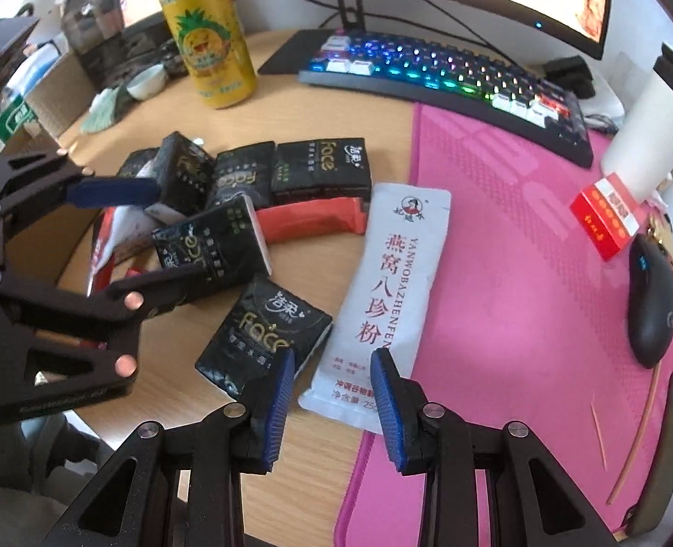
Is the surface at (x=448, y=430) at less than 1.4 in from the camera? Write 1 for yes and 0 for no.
0

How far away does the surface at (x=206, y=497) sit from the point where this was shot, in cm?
4.2 cm

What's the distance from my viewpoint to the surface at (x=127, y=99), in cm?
31.2 cm

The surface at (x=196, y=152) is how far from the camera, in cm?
18.6 cm

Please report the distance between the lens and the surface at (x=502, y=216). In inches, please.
7.3 in

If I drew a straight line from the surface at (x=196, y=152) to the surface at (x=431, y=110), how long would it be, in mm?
217 mm

